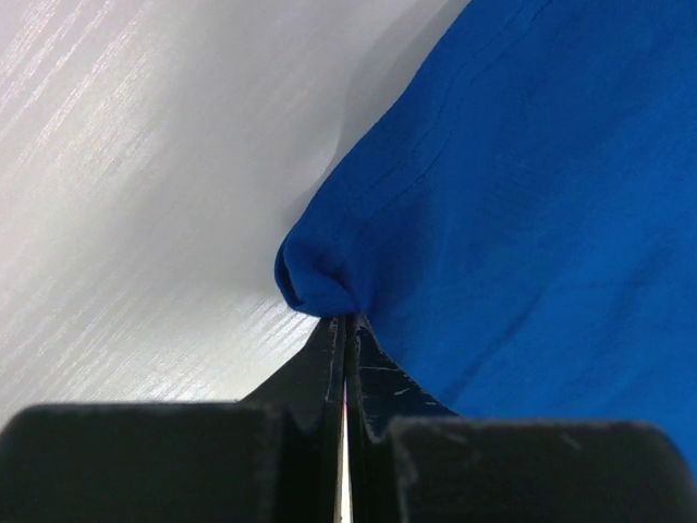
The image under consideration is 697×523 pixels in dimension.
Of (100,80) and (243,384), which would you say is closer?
(100,80)

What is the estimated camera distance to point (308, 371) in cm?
9.4

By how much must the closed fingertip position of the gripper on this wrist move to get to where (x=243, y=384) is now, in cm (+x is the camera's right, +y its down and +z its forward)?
(-3.5, 2.4, 1.5)

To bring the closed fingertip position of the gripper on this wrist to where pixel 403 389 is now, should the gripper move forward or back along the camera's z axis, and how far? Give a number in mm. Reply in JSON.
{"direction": "back", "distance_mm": 64}

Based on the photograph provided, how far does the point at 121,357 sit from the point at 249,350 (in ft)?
0.134

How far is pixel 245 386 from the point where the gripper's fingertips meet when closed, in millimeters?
45

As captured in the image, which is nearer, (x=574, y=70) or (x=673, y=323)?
(x=574, y=70)

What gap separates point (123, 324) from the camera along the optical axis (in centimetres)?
14.5

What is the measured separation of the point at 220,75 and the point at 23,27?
0.144ft

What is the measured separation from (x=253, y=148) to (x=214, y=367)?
0.076 meters

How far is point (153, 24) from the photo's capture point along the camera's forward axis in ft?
0.359

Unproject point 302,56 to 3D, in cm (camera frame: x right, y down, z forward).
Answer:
(-1.2, -5.2, 11.9)

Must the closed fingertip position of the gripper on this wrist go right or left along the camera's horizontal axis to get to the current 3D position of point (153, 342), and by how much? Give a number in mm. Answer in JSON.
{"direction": "left", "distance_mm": 61}

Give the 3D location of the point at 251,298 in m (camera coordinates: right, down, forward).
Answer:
(-0.031, 0.012, 0.149)

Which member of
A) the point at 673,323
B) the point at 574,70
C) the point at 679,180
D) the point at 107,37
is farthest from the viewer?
the point at 673,323

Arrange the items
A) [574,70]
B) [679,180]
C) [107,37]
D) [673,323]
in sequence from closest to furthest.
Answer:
[107,37], [574,70], [679,180], [673,323]

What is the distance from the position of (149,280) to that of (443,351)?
0.104 m

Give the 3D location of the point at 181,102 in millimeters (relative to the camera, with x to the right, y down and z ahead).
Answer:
(-43, -40, 119)

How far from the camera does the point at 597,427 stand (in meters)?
0.033

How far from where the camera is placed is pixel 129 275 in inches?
5.41

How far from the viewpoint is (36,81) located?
11.0 centimetres

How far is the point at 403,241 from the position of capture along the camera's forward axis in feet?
0.487

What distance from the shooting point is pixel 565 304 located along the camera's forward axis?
17.2cm

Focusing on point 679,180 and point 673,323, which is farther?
point 673,323

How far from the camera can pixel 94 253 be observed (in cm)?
13.2

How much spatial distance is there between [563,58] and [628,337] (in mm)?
114

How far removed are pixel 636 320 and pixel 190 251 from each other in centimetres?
16.6
